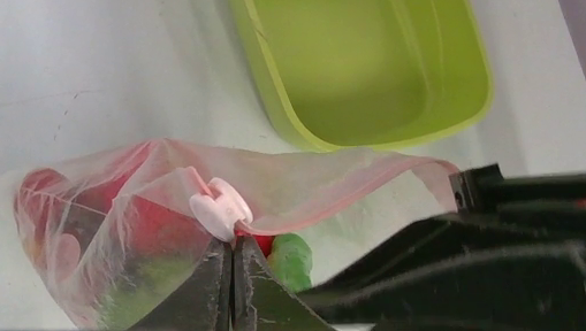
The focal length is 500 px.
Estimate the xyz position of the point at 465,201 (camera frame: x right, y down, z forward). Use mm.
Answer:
(63, 14, 189)

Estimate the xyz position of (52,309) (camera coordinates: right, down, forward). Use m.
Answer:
(-0.207, 0.124, 0.402)

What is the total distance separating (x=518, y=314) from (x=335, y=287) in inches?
3.16

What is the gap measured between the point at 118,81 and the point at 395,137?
11.66 inches

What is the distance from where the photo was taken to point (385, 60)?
629 mm

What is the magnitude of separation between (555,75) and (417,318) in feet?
2.390

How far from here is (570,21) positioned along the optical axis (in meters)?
0.830

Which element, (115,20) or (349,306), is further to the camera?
(115,20)

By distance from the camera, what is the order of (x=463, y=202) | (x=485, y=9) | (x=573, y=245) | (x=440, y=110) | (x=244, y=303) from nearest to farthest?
(x=244, y=303), (x=573, y=245), (x=463, y=202), (x=440, y=110), (x=485, y=9)

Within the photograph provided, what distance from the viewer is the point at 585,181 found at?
0.139 metres

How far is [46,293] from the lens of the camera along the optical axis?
15.86 inches

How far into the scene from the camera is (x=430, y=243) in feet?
0.596

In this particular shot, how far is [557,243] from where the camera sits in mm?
124

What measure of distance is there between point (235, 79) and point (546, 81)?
1.577 ft

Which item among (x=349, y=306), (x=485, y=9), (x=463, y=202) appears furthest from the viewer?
(x=485, y=9)

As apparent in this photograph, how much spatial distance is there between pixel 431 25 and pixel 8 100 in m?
0.486

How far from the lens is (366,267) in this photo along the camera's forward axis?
0.196m

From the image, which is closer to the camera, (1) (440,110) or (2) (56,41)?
(2) (56,41)

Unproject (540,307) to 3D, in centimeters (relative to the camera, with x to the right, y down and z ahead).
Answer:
(5.7, 3.3, 12.0)

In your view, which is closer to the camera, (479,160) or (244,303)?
(244,303)

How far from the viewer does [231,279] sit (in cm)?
11.0

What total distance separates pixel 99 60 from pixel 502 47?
0.552m

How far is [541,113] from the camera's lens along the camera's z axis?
0.735 metres
